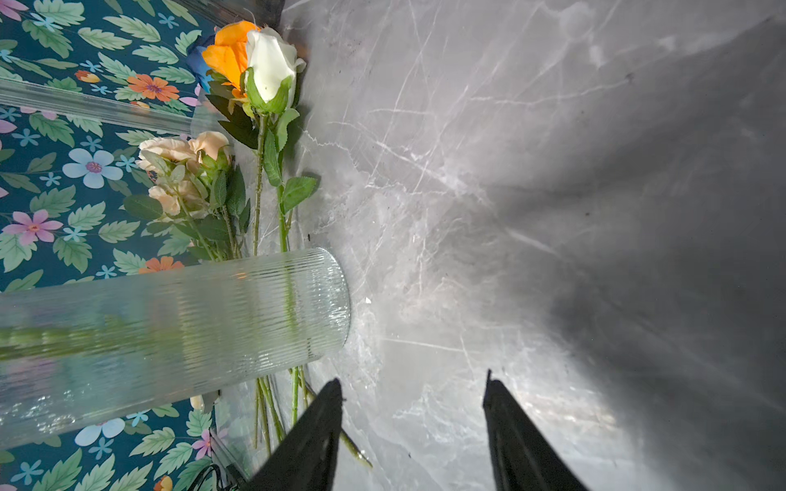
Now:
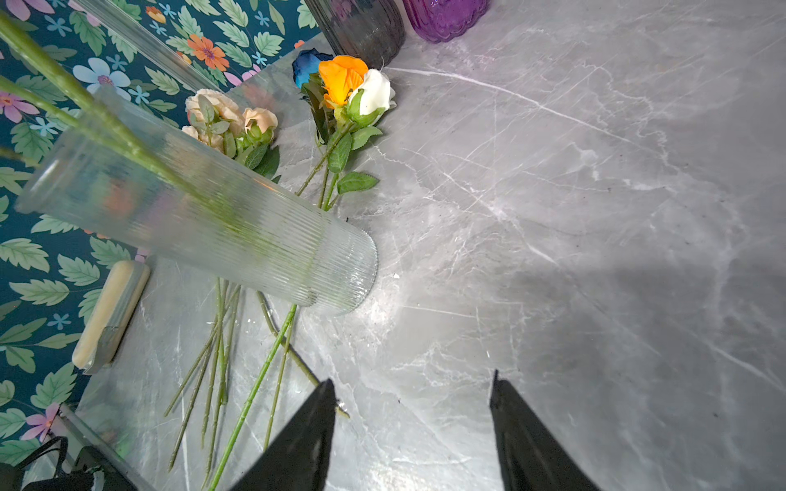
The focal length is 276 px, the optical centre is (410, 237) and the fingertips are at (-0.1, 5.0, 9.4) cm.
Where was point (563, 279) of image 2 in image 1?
[574, 280]
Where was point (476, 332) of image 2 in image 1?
[469, 373]
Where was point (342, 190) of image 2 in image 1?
[286, 207]
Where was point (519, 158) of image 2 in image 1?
[461, 78]
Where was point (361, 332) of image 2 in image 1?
[356, 372]
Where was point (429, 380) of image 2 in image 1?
[432, 434]
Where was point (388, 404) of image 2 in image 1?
[400, 457]
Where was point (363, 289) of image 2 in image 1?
[344, 320]
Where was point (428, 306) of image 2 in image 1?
[408, 338]
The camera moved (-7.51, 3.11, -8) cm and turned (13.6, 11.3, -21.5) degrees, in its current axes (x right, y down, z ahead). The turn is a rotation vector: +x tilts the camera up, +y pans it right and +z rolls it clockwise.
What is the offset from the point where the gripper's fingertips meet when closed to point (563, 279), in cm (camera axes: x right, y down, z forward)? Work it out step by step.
Same point in image 1: (574, 280)
Lens distortion: small
Corrected for the turn = (574, 280) rotated by (-13.6, -11.3, 21.5) degrees = (481, 392)
Shift in y = 392 − 279 = 113 px
Pixels from centre = 392 − 237 = 155 px
Depth = (focal length × move down − pixels from centre × move ahead) ÷ shift = (276 × 3.11 − 155 × (-8)) ÷ 113 = (858.36 − (-1240)) ÷ 113 = 2098.36 ÷ 113 = 18.6 cm
Right of the camera = (x − centre x) × depth ÷ focal length = (563 − 410) × 18.6 ÷ 276 = 10.3 cm
Down from the camera = (y − centre y) × depth ÷ focal length = (279 − 237) × 18.6 ÷ 276 = 2.8 cm
Offset = (right, down, depth) − fingertips = (10.3, 2.8, 18.6) − (-0.1, 5.0, 9.4) = (10.4, -2.2, 9.2) cm
Would the fingertips close on that exact spot? no
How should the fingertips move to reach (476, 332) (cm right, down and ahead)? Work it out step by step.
Same point in image 1: (469, 373)
Lens distortion: small
Corrected for the turn = (469, 373) rotated by (-13.6, -11.3, 21.5) degrees = (344, 469)
Shift in y = 469 − 332 = 137 px
Pixels from centre = 469 − 237 = 232 px
Depth = (focal length × move down − pixels from centre × move ahead) ÷ shift = (276 × 3.11 − 232 × (-8)) ÷ 137 = (858.36 − (-1856)) ÷ 137 = 2714.36 ÷ 137 = 19.8 cm
Right of the camera ≈ 4.8 cm
Down from the camera ≈ 6.5 cm
Offset = (right, down, depth) − fingertips = (4.8, 6.5, 19.8) − (-0.1, 5.0, 9.4) = (4.9, 1.5, 10.4) cm
Would the fingertips close on that exact spot? no
